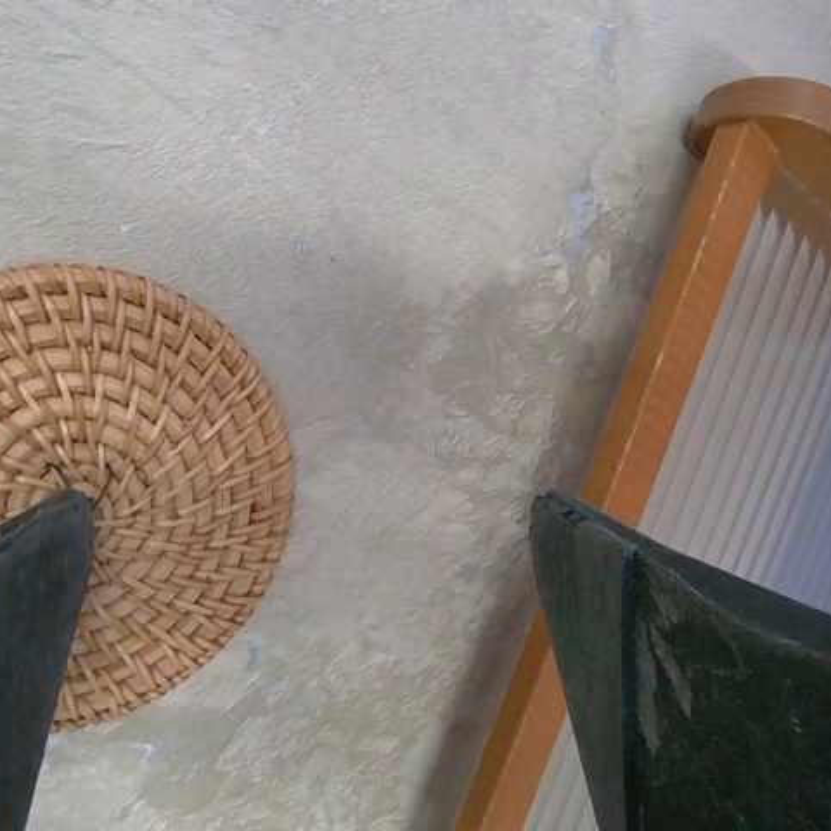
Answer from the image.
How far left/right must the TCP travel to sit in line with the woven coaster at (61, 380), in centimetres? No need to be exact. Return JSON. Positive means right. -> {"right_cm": -5}
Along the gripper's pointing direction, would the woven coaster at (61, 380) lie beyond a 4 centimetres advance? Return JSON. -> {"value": false}
